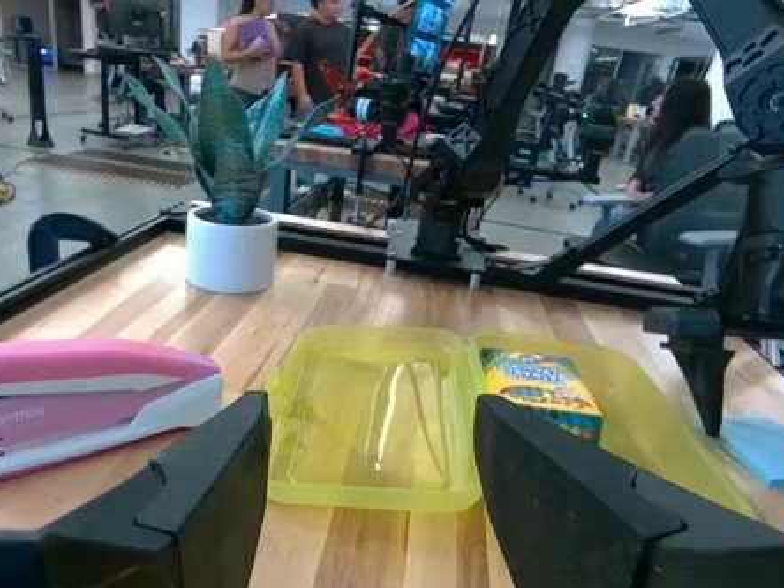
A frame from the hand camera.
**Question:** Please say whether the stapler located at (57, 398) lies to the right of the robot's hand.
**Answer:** no

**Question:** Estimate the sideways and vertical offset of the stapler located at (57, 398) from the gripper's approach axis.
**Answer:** left by 6.4 inches and down by 3.7 inches

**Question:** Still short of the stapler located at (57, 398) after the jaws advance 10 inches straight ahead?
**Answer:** no

